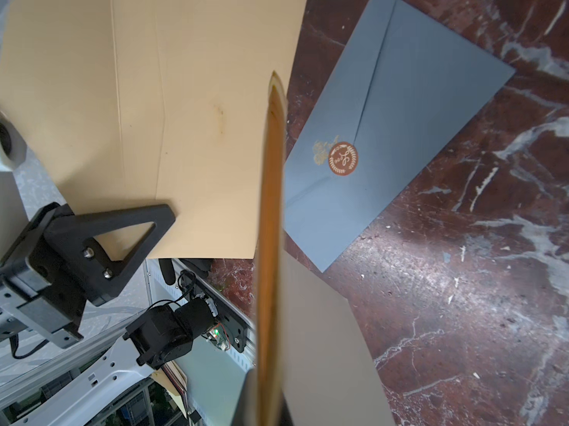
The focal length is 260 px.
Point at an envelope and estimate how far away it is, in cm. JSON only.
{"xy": [412, 80], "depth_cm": 19.6}
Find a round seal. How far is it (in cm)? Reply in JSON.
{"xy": [343, 152], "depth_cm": 24.7}
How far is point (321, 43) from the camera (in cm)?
23.3
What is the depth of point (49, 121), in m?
0.16
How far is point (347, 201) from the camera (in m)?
0.26
